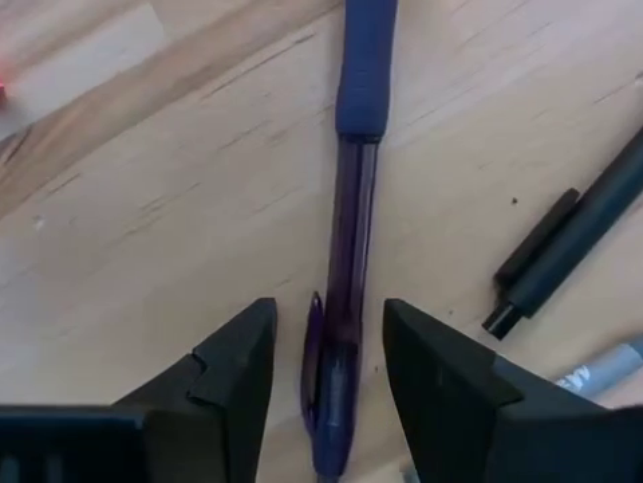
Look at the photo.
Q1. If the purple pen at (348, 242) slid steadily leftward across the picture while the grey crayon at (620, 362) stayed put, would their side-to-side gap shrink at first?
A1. No

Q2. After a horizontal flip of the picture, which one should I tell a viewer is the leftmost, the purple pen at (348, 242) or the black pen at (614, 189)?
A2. The black pen

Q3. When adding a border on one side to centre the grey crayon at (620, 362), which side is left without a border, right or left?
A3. Left

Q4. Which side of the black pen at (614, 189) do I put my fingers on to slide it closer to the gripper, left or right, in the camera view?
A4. Right

